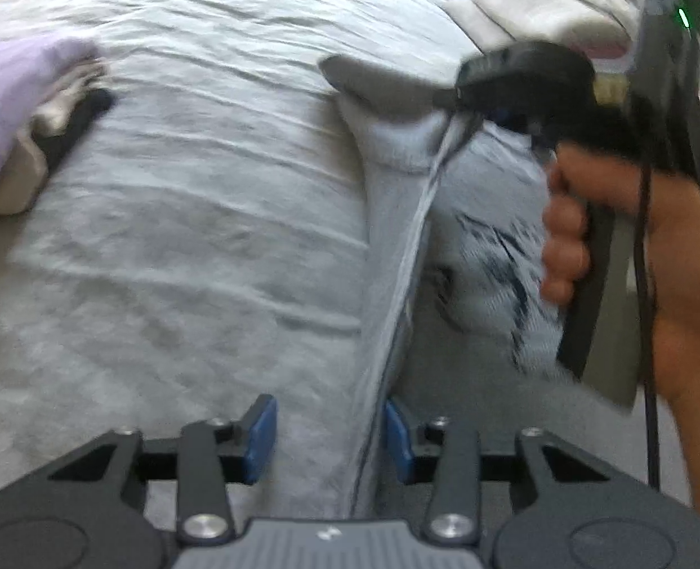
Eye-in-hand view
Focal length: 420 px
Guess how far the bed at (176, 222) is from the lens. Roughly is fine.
I'd estimate 21cm.
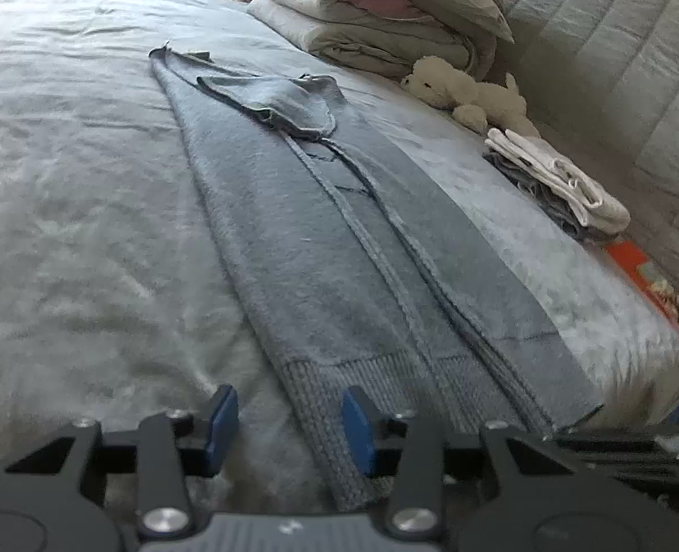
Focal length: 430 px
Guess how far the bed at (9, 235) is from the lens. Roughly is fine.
I'd estimate 17cm.
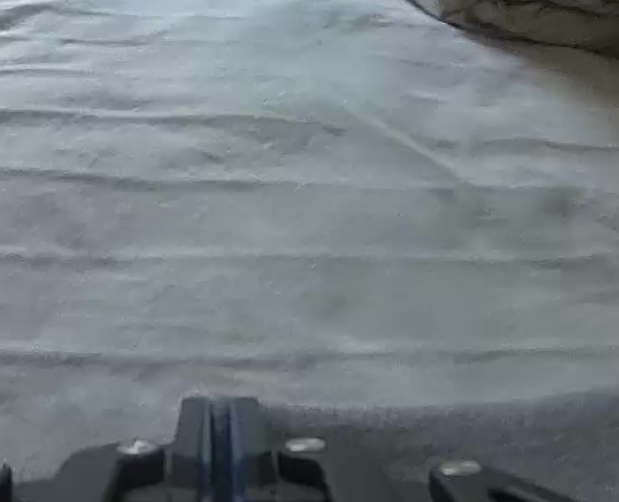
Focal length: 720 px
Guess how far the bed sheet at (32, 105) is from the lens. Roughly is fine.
I'd estimate 37cm.
